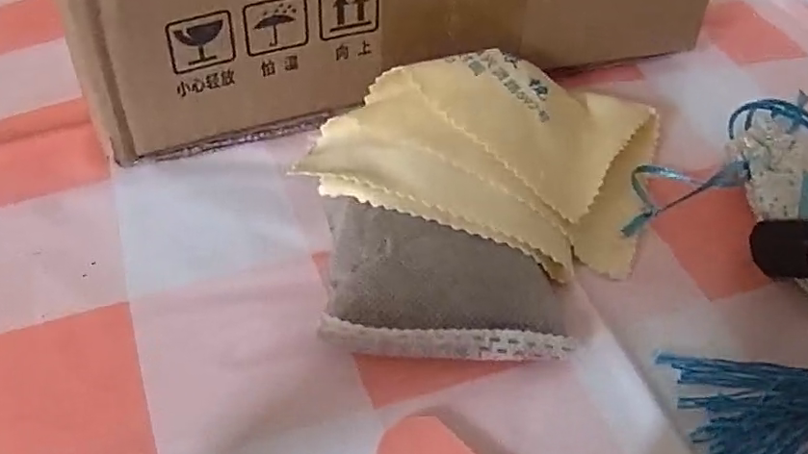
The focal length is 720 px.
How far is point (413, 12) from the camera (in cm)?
22.1
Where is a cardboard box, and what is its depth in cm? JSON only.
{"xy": [214, 24], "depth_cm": 20.0}
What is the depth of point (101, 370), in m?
0.184
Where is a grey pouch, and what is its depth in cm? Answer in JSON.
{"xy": [411, 285], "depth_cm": 18.4}
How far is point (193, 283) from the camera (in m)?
0.203
